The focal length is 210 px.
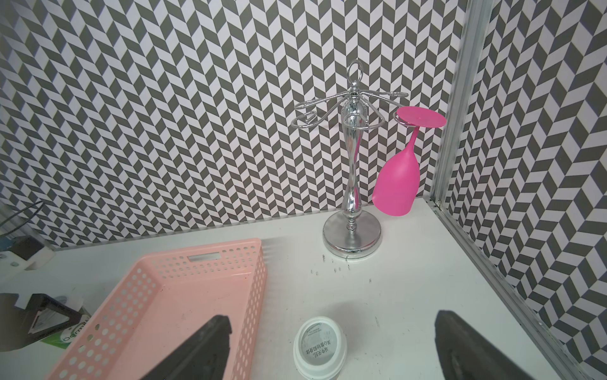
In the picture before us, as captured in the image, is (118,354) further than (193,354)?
Yes

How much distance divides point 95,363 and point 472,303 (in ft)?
2.10

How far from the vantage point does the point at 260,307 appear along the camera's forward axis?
40.4 centimetres

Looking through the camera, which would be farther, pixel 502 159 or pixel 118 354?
pixel 502 159

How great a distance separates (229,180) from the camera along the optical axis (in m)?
0.56

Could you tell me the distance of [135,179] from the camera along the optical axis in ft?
1.78

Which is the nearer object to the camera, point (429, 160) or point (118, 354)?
point (118, 354)

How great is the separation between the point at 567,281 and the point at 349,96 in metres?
0.45

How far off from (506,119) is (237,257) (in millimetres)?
597

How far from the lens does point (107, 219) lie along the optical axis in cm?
59.6

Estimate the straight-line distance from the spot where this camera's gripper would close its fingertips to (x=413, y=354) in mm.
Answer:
326

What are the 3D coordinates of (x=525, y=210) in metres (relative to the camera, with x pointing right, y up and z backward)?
(0.390, -0.020, -0.397)

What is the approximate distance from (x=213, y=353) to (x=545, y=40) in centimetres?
54.0

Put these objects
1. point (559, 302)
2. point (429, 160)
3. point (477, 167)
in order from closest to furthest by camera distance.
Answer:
1. point (559, 302)
2. point (477, 167)
3. point (429, 160)

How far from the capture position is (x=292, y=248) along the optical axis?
20.53 inches

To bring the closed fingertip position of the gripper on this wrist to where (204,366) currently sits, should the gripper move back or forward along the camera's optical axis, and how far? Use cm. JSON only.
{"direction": "back", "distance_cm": 1.7}

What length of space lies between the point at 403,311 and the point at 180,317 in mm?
416

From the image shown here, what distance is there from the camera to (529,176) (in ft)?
1.25

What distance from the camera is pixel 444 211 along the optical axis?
627 mm

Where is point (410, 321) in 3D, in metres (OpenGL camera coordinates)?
(0.161, -0.198, -0.368)

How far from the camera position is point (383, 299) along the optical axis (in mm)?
403

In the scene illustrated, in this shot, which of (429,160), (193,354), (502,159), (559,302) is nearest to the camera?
(193,354)

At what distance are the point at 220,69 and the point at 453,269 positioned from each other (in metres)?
0.61

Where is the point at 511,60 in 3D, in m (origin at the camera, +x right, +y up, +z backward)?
(0.352, 0.237, -0.387)

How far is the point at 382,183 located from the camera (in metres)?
0.40

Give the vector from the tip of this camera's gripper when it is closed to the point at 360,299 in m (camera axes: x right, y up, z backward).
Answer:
(0.078, -0.128, -0.310)

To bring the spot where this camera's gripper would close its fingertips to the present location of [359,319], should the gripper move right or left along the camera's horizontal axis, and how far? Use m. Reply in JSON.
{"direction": "right", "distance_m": 0.069}
